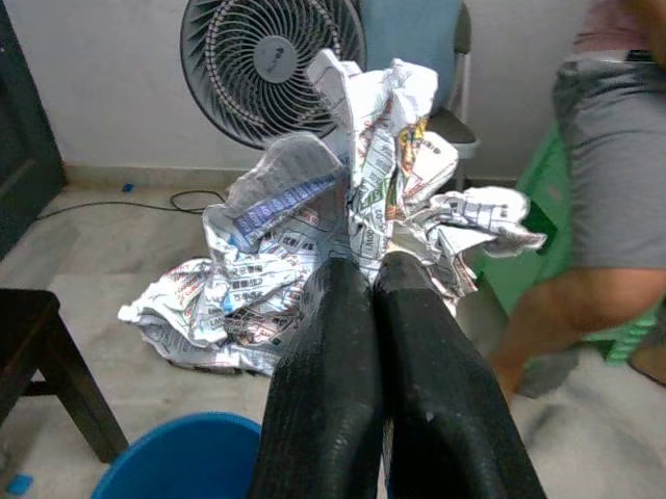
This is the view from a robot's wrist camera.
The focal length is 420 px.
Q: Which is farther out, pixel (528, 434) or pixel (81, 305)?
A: pixel (81, 305)
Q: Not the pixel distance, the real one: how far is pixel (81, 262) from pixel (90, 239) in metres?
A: 0.096
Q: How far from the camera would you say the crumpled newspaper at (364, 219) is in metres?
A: 0.092
